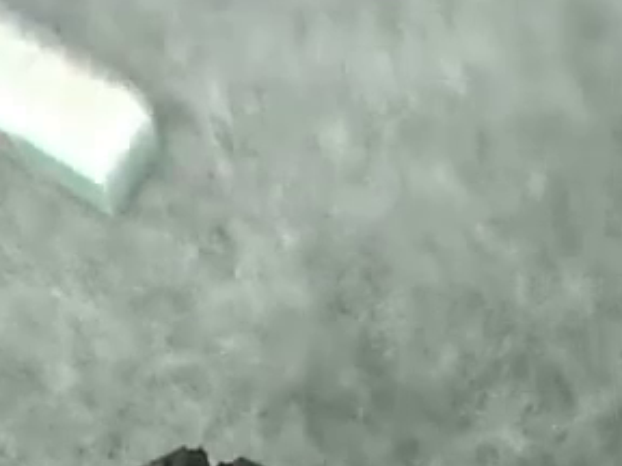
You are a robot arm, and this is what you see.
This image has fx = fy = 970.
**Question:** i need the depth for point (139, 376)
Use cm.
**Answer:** 16.4 cm.

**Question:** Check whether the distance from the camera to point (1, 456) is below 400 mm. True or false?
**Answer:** True.

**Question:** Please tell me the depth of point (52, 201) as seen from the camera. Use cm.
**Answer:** 17.3 cm.

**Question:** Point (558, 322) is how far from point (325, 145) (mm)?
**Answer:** 52 mm.

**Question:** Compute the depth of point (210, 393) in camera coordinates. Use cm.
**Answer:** 16.4 cm.

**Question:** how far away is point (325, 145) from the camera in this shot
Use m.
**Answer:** 0.179 m.

